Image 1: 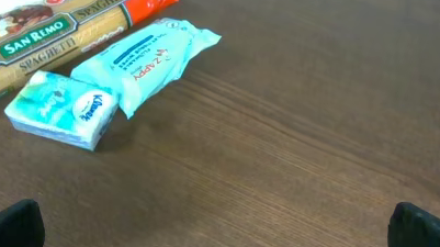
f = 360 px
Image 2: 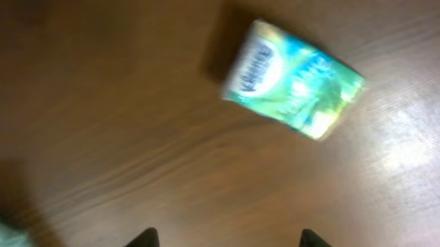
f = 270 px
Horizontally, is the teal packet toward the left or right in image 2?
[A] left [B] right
B
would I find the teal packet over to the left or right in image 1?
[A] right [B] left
B
